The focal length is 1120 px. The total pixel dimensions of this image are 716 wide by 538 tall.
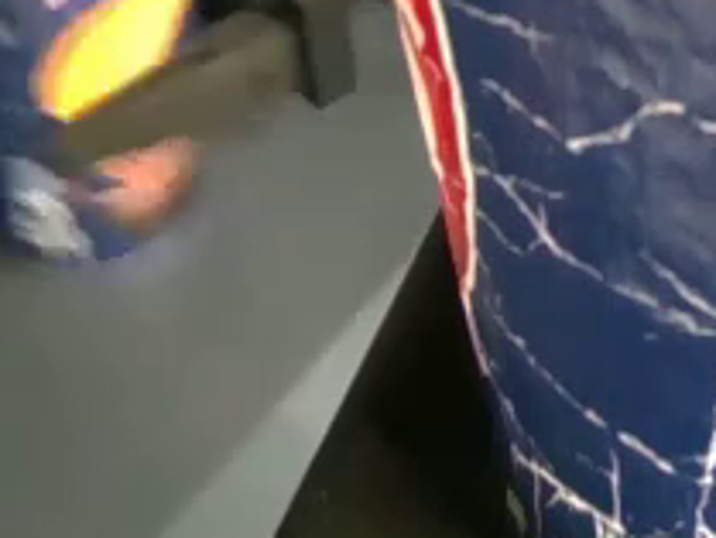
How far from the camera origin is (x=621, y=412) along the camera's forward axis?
0.199ft

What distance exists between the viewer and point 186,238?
395 mm

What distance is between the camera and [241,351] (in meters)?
0.37

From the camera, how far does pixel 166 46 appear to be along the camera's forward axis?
1.043 feet

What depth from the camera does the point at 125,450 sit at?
0.34 metres

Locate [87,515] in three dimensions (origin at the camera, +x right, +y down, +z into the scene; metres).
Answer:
(-0.068, 0.064, 0.330)

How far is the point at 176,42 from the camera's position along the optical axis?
1.053 feet

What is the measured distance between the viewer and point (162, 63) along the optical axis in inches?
12.53

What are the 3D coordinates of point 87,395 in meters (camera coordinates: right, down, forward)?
(-0.073, 0.035, 0.353)

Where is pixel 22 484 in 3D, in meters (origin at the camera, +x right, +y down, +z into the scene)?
(-0.085, 0.056, 0.334)

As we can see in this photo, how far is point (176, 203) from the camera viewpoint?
38.9 centimetres

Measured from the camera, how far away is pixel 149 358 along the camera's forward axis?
364 mm
